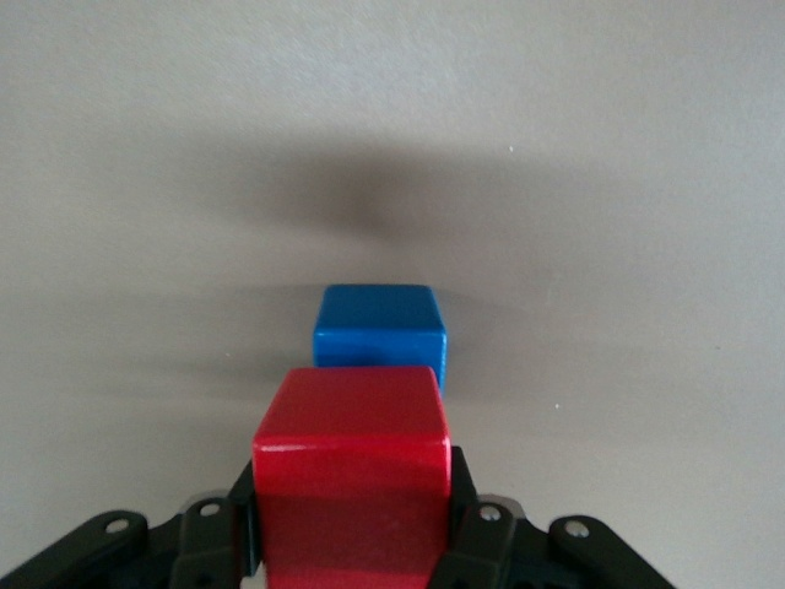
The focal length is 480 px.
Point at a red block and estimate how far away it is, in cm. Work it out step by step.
Position in the image: (352, 441)
Edges: (255, 477), (449, 477)
Size in the image = 449 - 255 = 194 px
Physical size ≈ 4.9 cm
Depth = focal length * physical size / size in the image = 480 * 4.9 / 194 = 12.1 cm
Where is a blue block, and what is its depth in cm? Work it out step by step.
Position in the image: (369, 324)
Edges: (317, 317), (447, 339)
Size in the image = sqrt((447 - 317)^2 + (339 - 317)^2) = 132 px
Physical size ≈ 5.1 cm
Depth = focal length * physical size / size in the image = 480 * 5.1 / 132 = 18.5 cm
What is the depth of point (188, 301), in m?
0.216
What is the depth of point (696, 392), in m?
0.248
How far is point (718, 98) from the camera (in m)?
0.195
